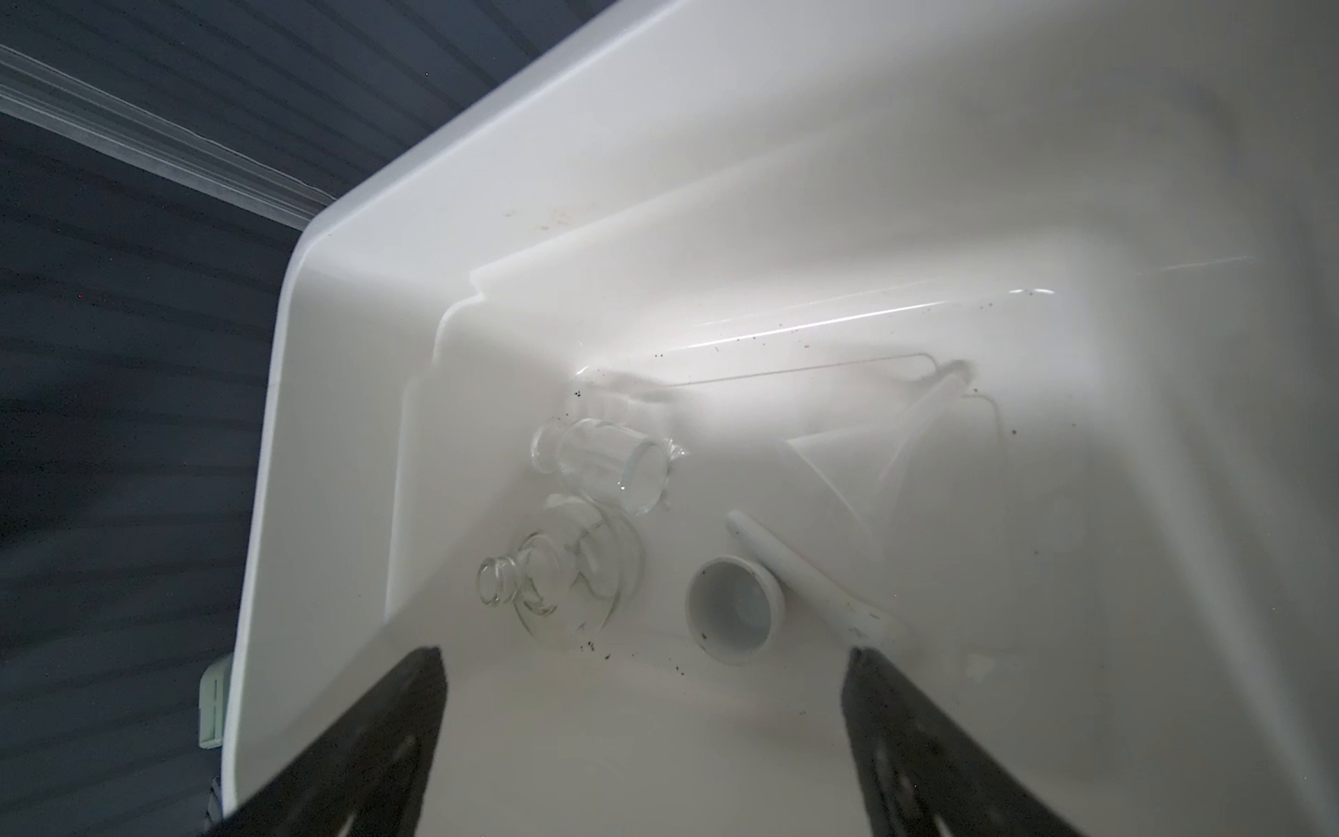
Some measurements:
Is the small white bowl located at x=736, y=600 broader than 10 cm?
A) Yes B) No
B
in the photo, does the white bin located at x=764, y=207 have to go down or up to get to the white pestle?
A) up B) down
B
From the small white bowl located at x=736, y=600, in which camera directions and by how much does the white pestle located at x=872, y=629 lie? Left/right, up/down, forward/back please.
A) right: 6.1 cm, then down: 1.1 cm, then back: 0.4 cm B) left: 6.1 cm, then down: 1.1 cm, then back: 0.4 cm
A
